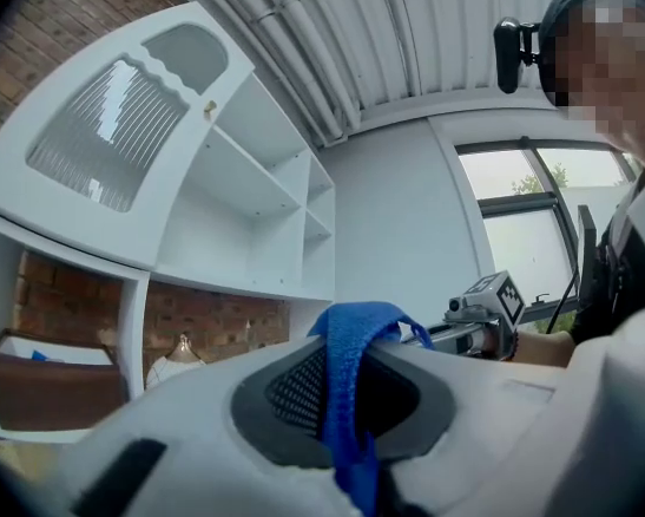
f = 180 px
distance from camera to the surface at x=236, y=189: 53.0 cm.
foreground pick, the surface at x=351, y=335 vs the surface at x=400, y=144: The surface at x=351, y=335.
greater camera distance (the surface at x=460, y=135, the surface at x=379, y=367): The surface at x=460, y=135.
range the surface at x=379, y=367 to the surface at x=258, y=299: 79.7 cm.
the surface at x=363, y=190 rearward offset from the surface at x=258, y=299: 47.1 cm.
